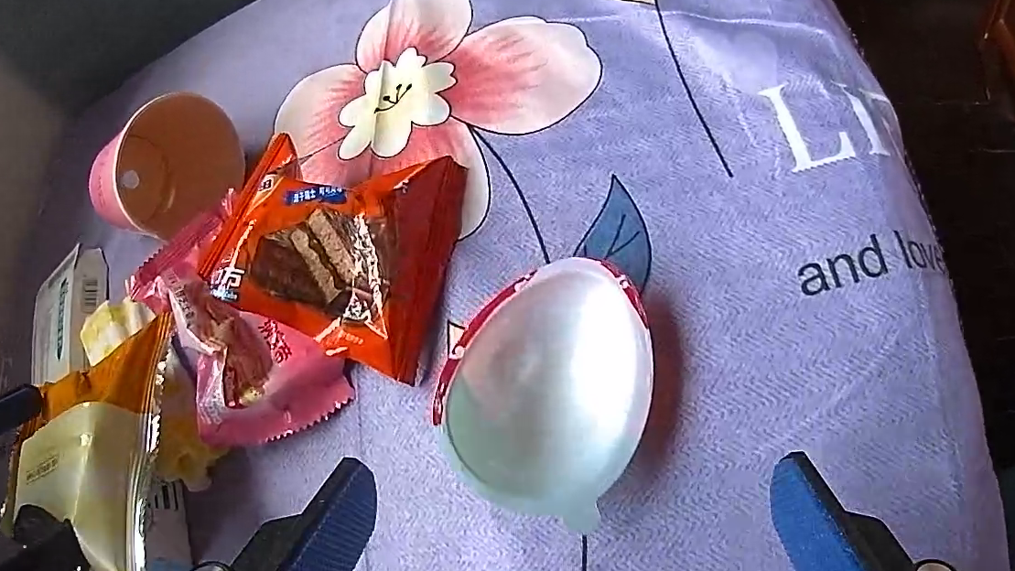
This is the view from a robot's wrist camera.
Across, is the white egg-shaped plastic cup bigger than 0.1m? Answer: no
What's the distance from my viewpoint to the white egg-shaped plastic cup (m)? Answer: 0.167m
